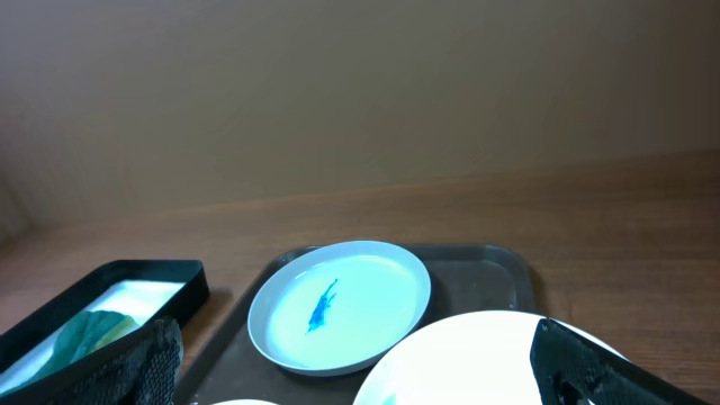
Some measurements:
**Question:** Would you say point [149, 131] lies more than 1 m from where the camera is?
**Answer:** Nope

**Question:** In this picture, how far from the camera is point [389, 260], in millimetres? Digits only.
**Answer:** 419

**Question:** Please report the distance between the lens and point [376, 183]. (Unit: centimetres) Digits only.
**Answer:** 64.9

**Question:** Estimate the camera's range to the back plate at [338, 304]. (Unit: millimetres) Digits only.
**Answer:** 380

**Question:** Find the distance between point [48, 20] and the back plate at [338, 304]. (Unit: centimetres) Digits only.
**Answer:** 70.8

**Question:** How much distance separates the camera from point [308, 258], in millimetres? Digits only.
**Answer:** 444

